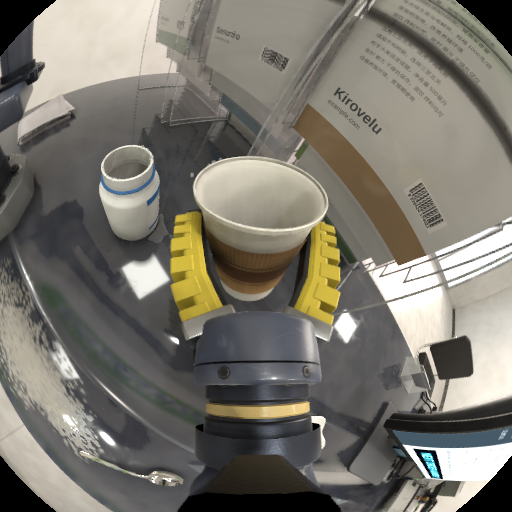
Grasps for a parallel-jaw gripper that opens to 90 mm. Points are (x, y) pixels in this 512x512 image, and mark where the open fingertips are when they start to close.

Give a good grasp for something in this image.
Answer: [[90, 190], [166, 174]]

